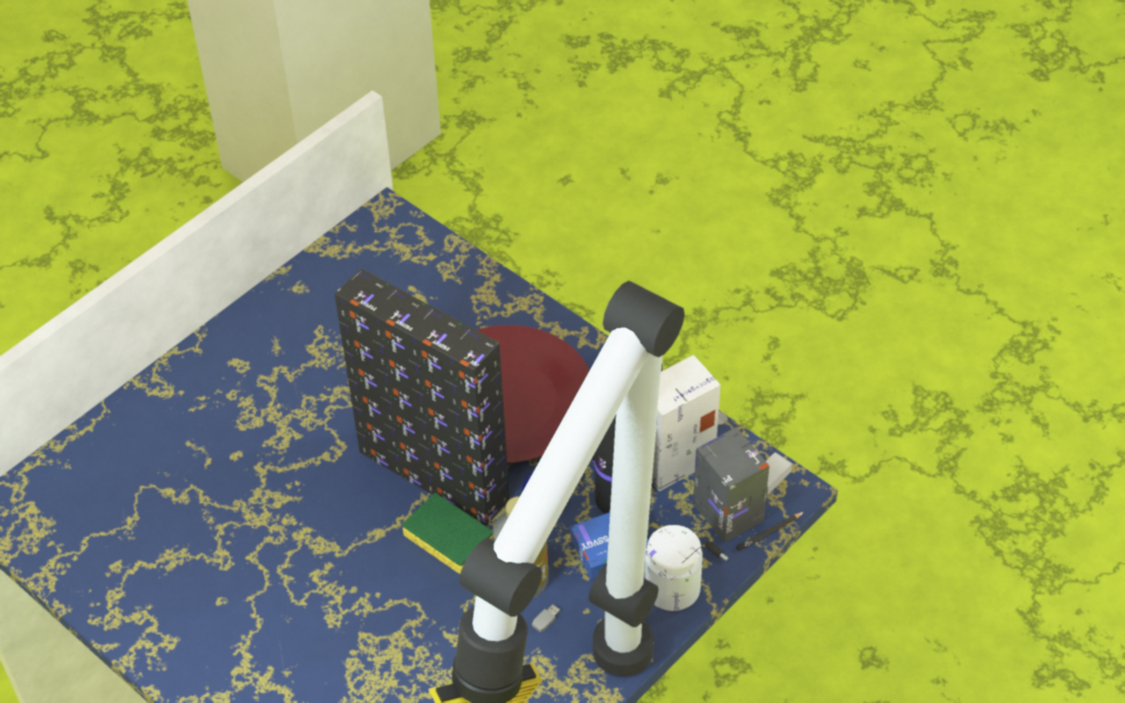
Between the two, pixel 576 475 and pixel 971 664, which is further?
pixel 971 664

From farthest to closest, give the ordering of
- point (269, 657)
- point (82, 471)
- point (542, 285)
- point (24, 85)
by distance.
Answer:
point (24, 85), point (542, 285), point (82, 471), point (269, 657)

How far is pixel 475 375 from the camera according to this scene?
2340 mm

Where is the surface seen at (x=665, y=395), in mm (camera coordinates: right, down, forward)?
(131, 56, 2502)

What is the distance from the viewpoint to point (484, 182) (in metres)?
4.131

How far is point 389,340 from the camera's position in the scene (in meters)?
2.405

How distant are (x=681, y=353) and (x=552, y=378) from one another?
112.1cm

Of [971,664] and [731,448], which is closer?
[731,448]

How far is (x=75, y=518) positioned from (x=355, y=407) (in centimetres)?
39.9

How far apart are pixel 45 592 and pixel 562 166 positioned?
1.895 meters

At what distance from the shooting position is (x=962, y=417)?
370.9cm

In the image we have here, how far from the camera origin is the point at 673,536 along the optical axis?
244.4 centimetres

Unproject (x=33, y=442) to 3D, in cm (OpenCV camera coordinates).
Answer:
(-71.2, 12.2, 265.9)

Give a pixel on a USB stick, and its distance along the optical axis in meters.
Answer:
[545,619], 2.476 meters

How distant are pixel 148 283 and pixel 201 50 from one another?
134.5cm

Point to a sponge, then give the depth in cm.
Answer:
(445,531), 254.3 cm

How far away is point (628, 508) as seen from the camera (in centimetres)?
219.7

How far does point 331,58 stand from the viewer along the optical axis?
12.468ft

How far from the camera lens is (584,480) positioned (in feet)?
8.604
